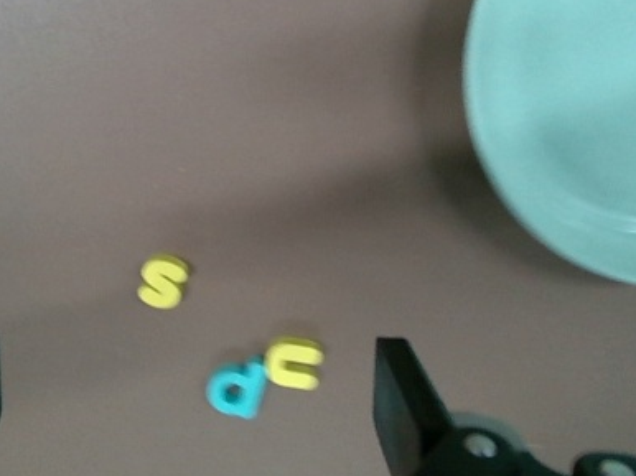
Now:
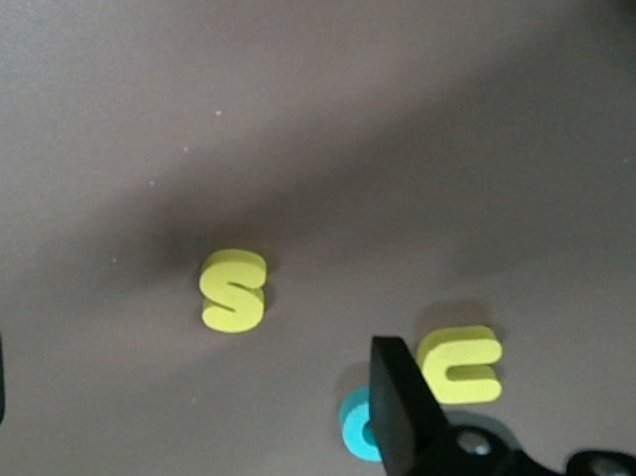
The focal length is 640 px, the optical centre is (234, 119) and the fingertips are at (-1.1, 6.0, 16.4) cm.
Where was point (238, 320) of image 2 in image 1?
[161, 300]
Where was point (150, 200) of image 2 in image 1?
[125, 212]
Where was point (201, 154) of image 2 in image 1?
[164, 191]
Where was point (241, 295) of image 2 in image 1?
[167, 285]
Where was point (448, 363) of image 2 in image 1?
[287, 358]
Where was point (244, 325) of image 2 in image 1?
[165, 304]
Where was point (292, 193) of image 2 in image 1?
[214, 229]
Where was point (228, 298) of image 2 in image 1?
[158, 285]
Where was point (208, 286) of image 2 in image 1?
[147, 274]
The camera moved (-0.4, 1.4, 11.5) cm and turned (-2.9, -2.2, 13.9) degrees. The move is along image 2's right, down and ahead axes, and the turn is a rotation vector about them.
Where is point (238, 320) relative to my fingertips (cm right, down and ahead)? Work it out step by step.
Same point in image 1: (161, 300)
Lens distortion: small
Without the rotation = (161, 300) rotated by (2.9, 2.2, -13.9) degrees = (227, 274)
Shift in y = 274 - 320 = -46 px
Pixels from centre = 274 - 119 = 155 px
Depth = (focal length * move down - pixels from centre * move ahead) / shift = (640 * 1.4 - 155 * 11.5) / (-46) = (896 - 1782.5) / (-46) = -886.5 / (-46) = 19.3 cm
Right of the camera = (x - centre x) * depth / focal length = (238 - 234) * 19.3 / 640 = 0.1 cm
Down from the camera = (y - centre y) * depth / focal length = (320 - 119) * 19.3 / 640 = 6.1 cm
Offset = (right, down, depth) - fingertips = (0.1, 6.1, 19.3) - (-1.1, 6.0, 16.4) = (1.2, 0.1, 2.9) cm
Between the fingers? no
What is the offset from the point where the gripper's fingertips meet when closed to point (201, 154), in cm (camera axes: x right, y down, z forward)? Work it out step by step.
Same point in image 1: (164, 191)
Lens distortion: small, but the point shifts too little to triangulate reliably
Depth ≈ 18.9 cm
Right of the camera = (x - centre x) * depth / focal length = (201 - 234) * 18.9 / 640 = -1.0 cm
Down from the camera = (y - centre y) * depth / focal length = (154 - 119) * 18.9 / 640 = 1.0 cm
Offset = (right, down, depth) - fingertips = (-1.0, 1.0, 18.9) - (-1.1, 6.0, 16.4) = (0.1, -5.0, 2.5) cm
Between the fingers? no
